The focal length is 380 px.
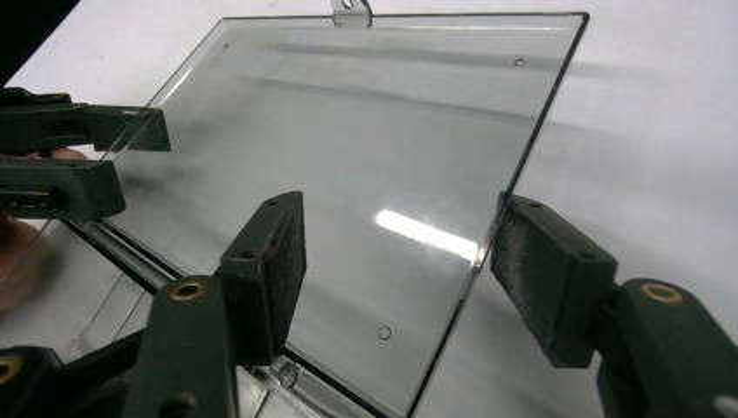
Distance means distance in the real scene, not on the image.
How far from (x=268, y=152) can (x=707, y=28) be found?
0.178 meters

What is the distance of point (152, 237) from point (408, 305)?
0.488 feet

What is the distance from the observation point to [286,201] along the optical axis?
9.1 centimetres

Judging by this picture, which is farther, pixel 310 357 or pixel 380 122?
pixel 380 122

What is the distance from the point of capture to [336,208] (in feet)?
0.485

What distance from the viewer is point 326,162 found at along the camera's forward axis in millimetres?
166

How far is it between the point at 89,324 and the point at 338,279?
6.08 inches

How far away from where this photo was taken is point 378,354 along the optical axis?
0.337 feet

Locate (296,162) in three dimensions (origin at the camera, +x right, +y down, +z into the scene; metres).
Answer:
(-0.033, -0.021, 0.173)

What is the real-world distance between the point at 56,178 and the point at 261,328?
0.109 metres

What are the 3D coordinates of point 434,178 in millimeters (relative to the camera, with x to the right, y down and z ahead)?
(23, -11, 132)

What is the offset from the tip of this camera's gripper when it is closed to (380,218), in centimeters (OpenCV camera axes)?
(-0.5, -0.3, 2.1)

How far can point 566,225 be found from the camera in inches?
3.05

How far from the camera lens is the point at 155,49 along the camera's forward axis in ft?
1.012

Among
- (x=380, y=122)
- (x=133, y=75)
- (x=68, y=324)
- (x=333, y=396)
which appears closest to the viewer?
(x=333, y=396)

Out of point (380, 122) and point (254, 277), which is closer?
point (254, 277)

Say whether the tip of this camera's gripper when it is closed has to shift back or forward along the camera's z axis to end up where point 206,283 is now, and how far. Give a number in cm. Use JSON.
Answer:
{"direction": "back", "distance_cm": 4.5}

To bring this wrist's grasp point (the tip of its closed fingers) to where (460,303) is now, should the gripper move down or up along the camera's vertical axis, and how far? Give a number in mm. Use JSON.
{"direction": "down", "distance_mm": 20}

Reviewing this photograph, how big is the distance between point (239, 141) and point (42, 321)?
0.152 m

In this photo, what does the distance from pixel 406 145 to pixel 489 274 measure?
65mm

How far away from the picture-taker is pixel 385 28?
0.629ft

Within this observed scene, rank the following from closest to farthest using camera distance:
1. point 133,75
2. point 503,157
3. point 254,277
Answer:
1. point 254,277
2. point 503,157
3. point 133,75

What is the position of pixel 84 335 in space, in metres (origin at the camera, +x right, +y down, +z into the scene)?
(-0.145, 0.065, 0.191)

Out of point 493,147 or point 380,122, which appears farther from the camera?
point 380,122

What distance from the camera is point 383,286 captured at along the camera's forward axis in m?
0.115

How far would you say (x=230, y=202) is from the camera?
0.589 ft

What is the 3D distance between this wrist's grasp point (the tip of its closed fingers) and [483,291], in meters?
0.030
